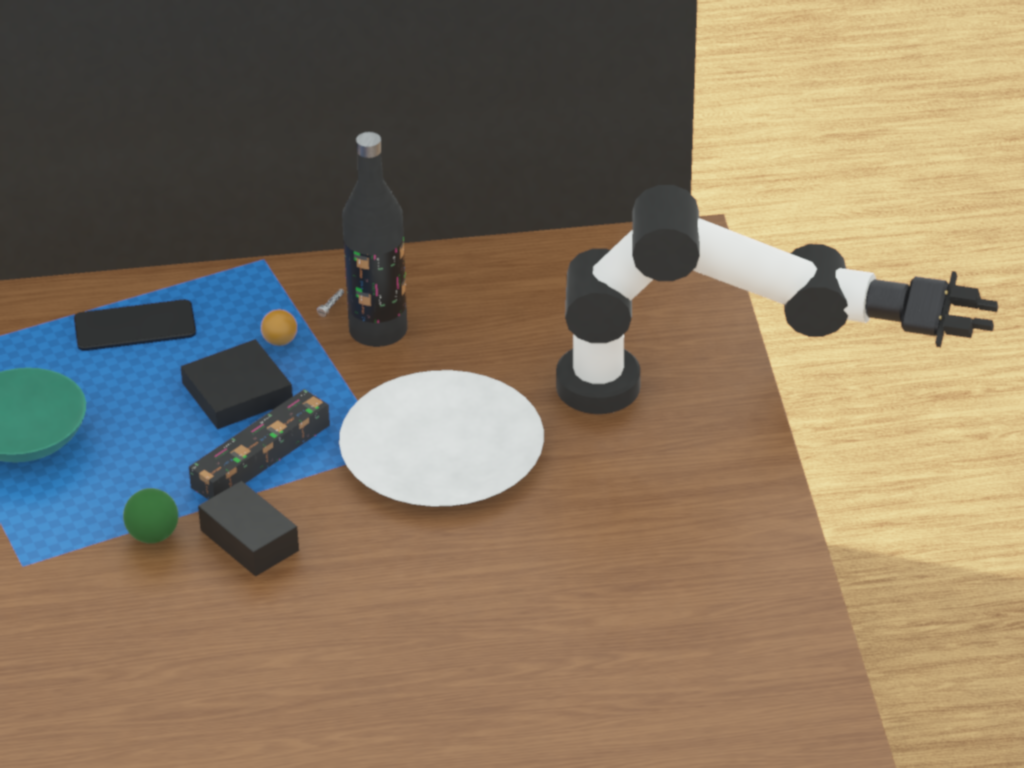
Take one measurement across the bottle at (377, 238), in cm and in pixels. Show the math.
True size ≈ 7.4 cm
Endpoints: (344, 240), (403, 238)
Size in the image = √((403 − 344)² + (240 − 238)²) = 59 px
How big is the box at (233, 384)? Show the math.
True size ≈ 11.2 cm
Endpoints: (194, 399), (278, 368)
Size in the image = √((278 − 194)² + (399 − 368)²) = 90 px
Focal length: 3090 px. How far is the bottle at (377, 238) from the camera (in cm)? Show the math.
Depth = focal length × true size / size in the image = 3090 × 7.4 / 59 = 387.6 cm
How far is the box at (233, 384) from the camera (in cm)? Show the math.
Depth = focal length × true size / size in the image = 3090 × 11.2 / 90 = 384.5 cm
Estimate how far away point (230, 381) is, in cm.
387.1
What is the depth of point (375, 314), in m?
3.932
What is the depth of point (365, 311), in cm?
393.2
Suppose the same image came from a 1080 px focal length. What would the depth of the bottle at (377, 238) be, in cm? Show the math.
Depth = focal length × true size / size in the image = 1080 × 7.4 / 59 = 135.5 cm
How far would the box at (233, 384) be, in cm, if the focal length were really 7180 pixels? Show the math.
Depth = focal length × true size / size in the image = 7180 × 11.2 / 90 = 893.5 cm
